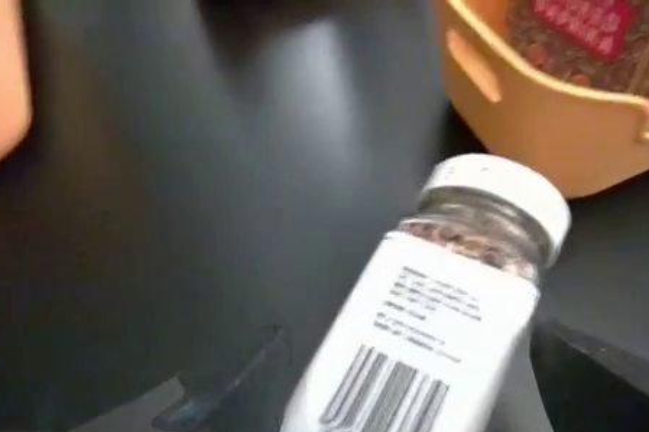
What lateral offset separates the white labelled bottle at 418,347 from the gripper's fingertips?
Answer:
0.1 centimetres left
